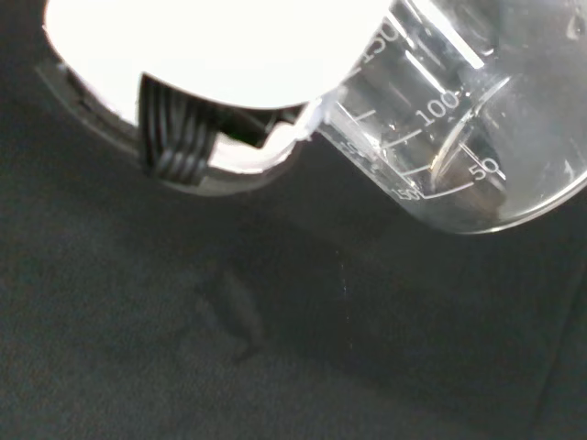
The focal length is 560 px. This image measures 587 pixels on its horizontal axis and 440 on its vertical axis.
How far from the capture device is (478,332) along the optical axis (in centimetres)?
32.9

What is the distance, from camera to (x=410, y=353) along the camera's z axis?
0.313 m

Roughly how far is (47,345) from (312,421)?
0.443 feet

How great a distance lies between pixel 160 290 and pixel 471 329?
0.593ft

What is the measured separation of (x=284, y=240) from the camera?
28.1 cm

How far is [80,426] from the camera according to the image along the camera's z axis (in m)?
0.250

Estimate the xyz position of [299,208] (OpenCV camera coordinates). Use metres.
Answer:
(0.002, -0.006, 0.282)

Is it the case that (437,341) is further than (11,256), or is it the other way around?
(437,341)

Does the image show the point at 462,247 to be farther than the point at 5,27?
Yes

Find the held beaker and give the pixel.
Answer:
[449, 137]

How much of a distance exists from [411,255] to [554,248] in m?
0.102

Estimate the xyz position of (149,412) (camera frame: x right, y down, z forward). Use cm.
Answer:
(-6.8, 8.9, 26.1)

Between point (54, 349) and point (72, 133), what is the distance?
0.308 feet

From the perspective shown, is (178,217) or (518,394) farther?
(518,394)

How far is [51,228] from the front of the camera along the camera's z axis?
24.1 centimetres

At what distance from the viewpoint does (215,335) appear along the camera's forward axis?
271 millimetres

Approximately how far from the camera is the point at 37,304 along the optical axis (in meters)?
0.241

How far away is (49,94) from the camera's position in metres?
0.237
